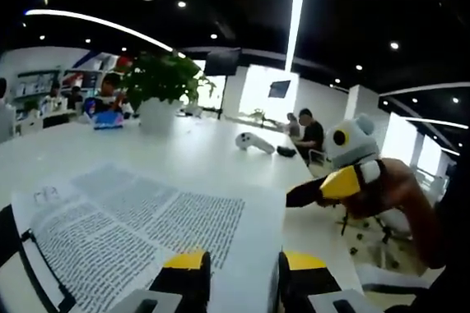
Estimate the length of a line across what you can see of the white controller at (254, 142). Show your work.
True size ≈ 11.9 cm
Endpoints: (235, 139), (271, 145)
Size in the image = √((271 - 235)² + (145 - 139)²) = 36 px
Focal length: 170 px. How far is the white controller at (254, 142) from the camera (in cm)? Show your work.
Depth = focal length · true size / size in the image = 170 · 11.9 / 36 = 56.2 cm
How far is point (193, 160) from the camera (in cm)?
35.9
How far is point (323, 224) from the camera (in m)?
0.220
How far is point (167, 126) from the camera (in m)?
0.593
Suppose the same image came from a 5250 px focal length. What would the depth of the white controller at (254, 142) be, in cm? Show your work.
Depth = focal length · true size / size in the image = 5250 · 11.9 / 36 = 1735.4 cm
